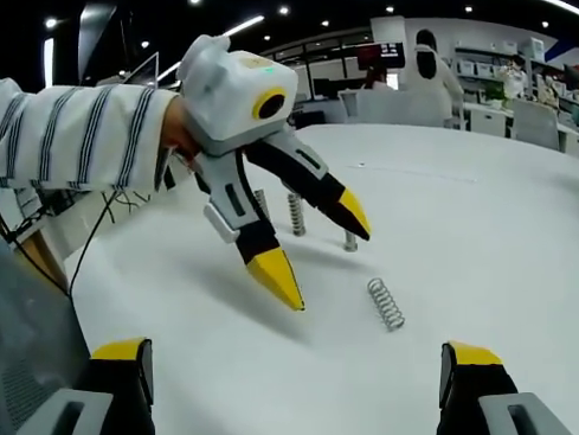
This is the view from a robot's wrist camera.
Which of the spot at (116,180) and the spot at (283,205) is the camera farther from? The spot at (283,205), it's more distant.
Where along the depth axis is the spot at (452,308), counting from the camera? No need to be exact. Roughly 176 mm from the viewpoint.
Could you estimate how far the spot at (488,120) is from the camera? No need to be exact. The camera is 1921 mm from the spot at (488,120).
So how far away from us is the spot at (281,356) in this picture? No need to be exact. I'd estimate 175 mm.
